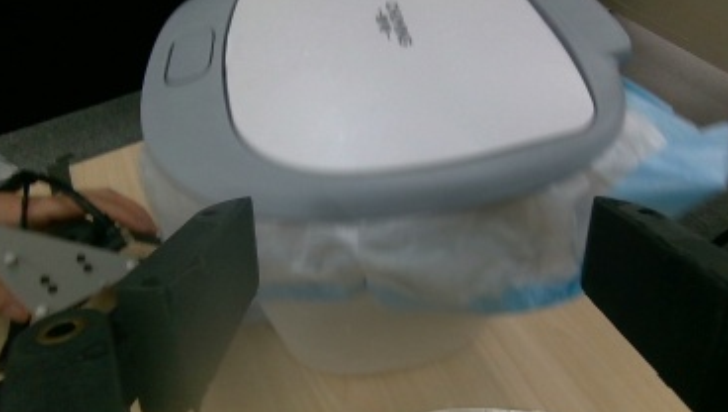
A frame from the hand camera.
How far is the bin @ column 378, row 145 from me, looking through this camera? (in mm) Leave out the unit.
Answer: 155
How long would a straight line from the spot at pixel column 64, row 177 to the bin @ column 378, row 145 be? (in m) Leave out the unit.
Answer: 0.469
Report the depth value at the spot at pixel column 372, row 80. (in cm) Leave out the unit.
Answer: 17.6
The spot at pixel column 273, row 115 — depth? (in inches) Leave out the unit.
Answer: 6.6
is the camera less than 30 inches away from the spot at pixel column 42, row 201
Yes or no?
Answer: yes
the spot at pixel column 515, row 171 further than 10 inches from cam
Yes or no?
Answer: no
